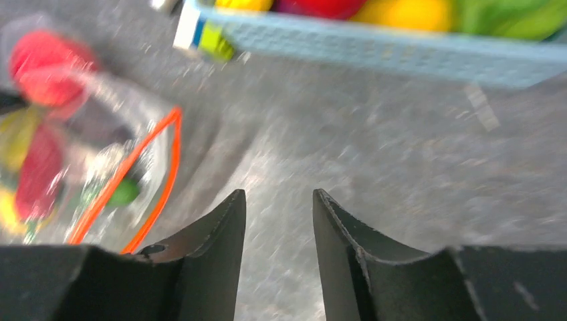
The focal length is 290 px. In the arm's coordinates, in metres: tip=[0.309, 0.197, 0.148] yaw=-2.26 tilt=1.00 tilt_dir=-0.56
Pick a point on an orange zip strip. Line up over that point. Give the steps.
Orange zip strip: pixel (93, 214)
Where the gripper would land: (308, 192)
Error right in the picture ≈ -0.151 m
Error up in the picture ≈ -0.015 m
Picture right, in the arm's axes = (cos(yaw), sin(yaw)) = (cos(-2.26), sin(-2.26)) = (-0.636, -0.772)
Picture up, in the arm's axes = (-sin(yaw), cos(yaw)) = (0.772, -0.636)
Move = error right · picture right + error up · picture up = -0.151 · (-0.636, -0.772) + (-0.015) · (0.772, -0.636) = (0.084, 0.126) m
Target = tip + move = (0.309, 0.197) + (0.084, 0.126) = (0.393, 0.323) m
Distance to move = √(0.084² + 0.126²) = 0.151 m
Lined up before moving (within 0.02 m)? 0.151 ≥ 0.02, so no
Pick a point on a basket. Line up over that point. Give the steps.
Basket: pixel (485, 60)
Where the gripper would land: (308, 192)
Error right in the picture ≈ 0.126 m
Error up in the picture ≈ 0.087 m
Picture right, in the arm's axes = (cos(yaw), sin(yaw)) = (cos(-2.26), sin(-2.26)) = (-0.636, -0.772)
Picture up, in the arm's axes = (-sin(yaw), cos(yaw)) = (0.772, -0.636)
Move = error right · picture right + error up · picture up = 0.126 · (-0.636, -0.772) + 0.087 · (0.772, -0.636) = (-0.013, -0.153) m
Target = tip + move = (0.309, 0.197) + (-0.013, -0.153) = (0.296, 0.044) m
Distance to move = √((-0.013)² + (-0.153)²) = 0.154 m
Lined up before moving (within 0.02 m)? 0.154 ≥ 0.02, so no
